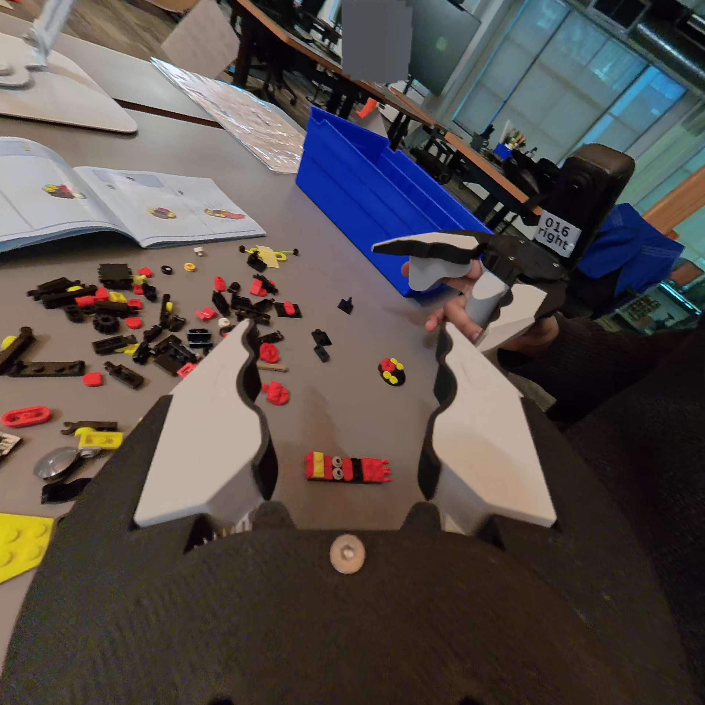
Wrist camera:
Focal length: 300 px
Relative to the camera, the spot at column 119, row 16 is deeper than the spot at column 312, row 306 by 215.9 centimetres.
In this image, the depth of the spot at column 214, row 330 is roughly 23.3 centimetres.
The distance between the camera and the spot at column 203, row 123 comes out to 45.0 centimetres.
